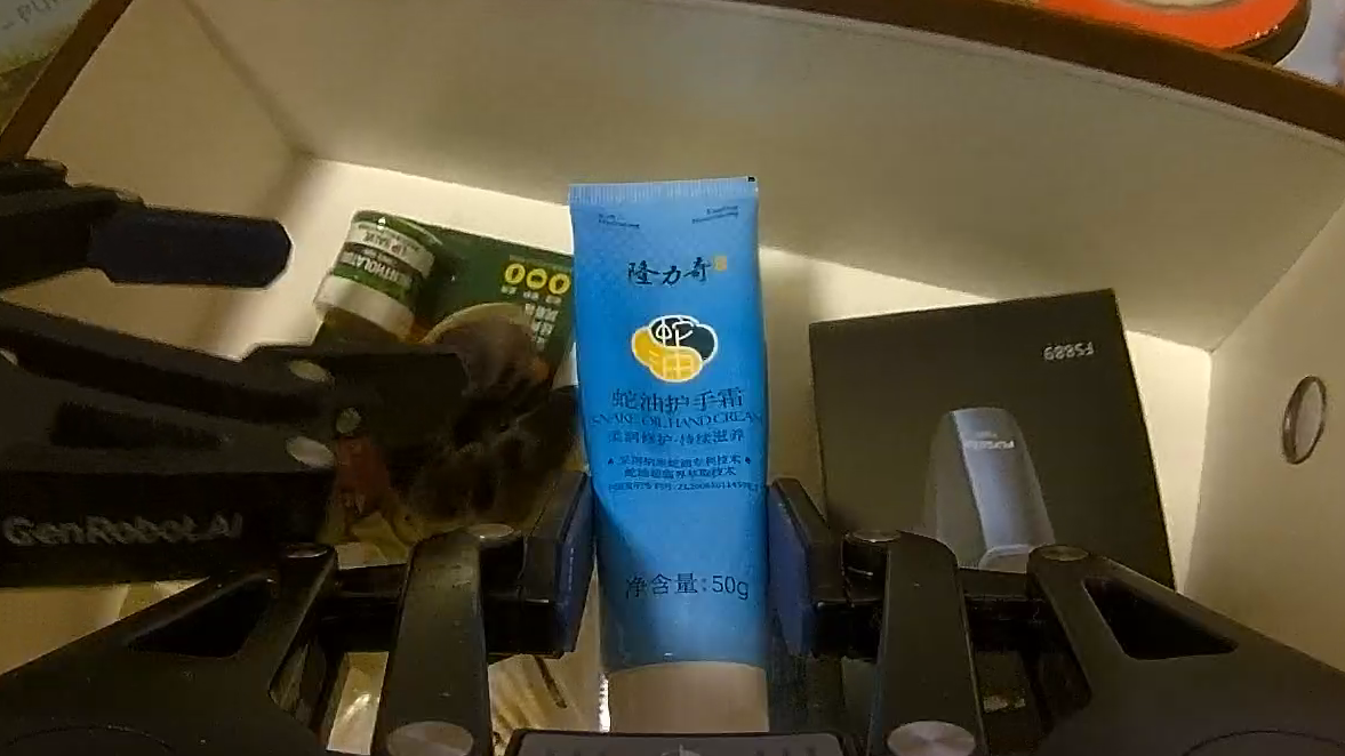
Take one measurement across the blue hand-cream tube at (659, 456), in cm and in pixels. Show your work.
Actual span ~ 2.9 cm
Edges: (589, 460), (765, 451)
Span in pixels = sqrt((765 - 589)**2 + (460 - 451)**2) = 176 px
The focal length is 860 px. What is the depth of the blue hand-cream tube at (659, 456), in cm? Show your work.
Distance = focal length * actual span / span in pixels = 860 * 2.9 / 176 = 14.2 cm
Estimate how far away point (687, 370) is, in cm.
14.4
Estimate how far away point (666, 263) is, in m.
0.152
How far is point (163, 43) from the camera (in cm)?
23.2
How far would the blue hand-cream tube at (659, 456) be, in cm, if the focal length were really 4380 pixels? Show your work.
Distance = focal length * actual span / span in pixels = 4380 * 2.9 / 176 = 72.2 cm
